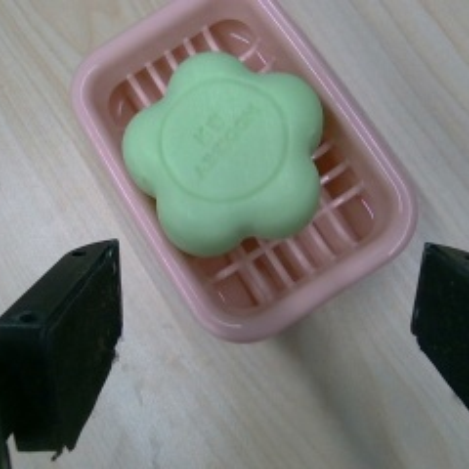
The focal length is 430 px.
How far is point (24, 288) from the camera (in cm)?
18.2
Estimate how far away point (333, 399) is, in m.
0.163
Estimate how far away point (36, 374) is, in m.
0.065
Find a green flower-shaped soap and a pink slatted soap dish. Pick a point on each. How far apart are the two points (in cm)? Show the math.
Green flower-shaped soap: at (227, 149), depth ≈ 12.7 cm
Pink slatted soap dish: at (374, 243), depth ≈ 14.0 cm
Difference in the image plane ≈ 5.6 cm
Depth difference = 14.0 - 12.7 = 1.3 cm
Total distance = √(difference in the image plane² + depth difference²) = √(5.6² + 1.3²) = 5.7 cm
